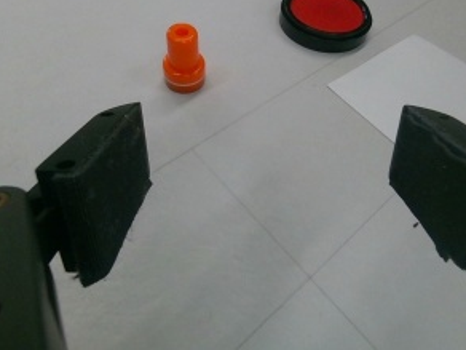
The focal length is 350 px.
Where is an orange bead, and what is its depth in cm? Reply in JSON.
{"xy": [182, 61], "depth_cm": 20.2}
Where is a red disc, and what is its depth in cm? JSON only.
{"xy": [321, 7], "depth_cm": 26.0}
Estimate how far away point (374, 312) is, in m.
0.154
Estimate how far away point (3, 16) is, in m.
0.243
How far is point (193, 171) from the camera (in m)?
0.186
